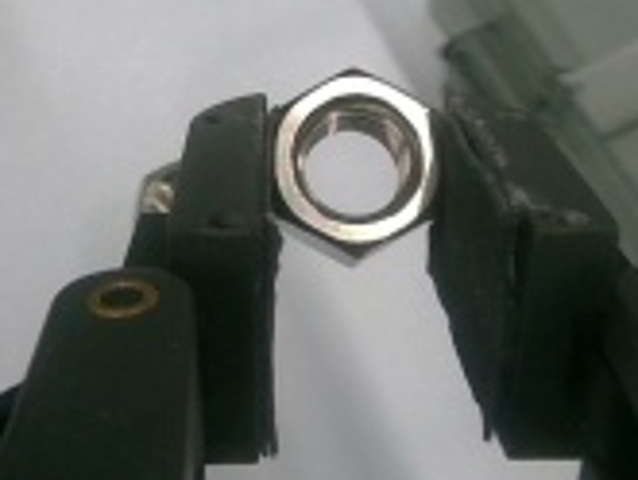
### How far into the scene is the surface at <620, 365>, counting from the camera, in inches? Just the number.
2.9

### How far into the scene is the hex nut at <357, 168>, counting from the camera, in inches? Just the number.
7.4

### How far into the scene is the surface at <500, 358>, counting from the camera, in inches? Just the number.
3.2

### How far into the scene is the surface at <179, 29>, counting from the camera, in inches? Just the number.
8.0

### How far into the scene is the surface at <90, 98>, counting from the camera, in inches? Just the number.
7.8

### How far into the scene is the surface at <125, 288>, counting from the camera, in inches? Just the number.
3.0

